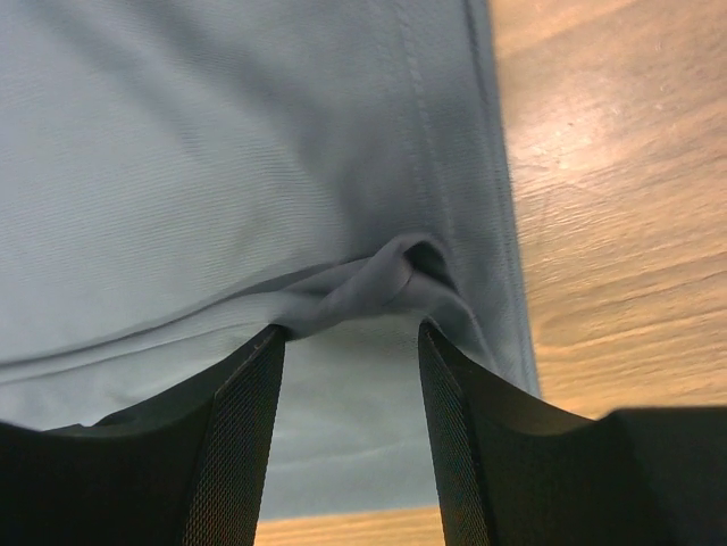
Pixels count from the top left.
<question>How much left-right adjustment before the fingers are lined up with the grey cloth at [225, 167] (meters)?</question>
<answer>Lining my fingers up with the grey cloth at [225, 167] takes a sideways move of 0.035 m to the left.</answer>
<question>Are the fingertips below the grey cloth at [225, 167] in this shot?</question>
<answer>Yes.</answer>
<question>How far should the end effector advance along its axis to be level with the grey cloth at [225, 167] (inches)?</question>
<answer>Moving straight along its axis, the tool tip reaches the level of the grey cloth at [225, 167] after 1.1 in.</answer>
